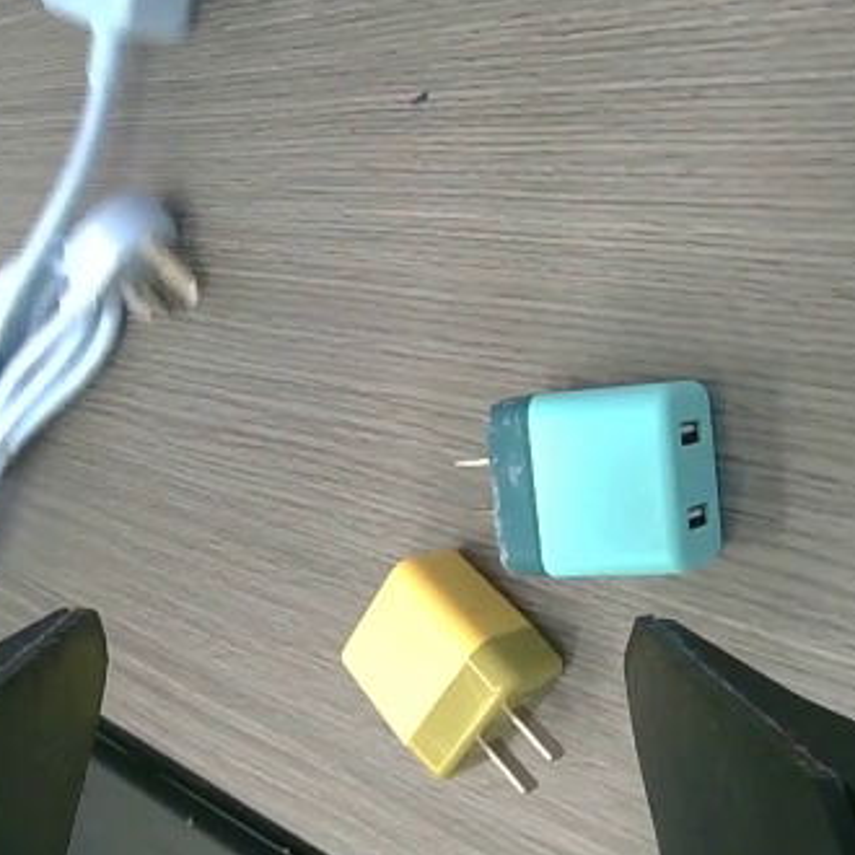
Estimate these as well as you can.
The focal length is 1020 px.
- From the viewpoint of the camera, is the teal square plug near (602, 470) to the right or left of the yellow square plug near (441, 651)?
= right
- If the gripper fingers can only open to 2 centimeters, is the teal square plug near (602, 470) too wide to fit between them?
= Yep.
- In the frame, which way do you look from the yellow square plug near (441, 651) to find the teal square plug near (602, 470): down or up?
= up
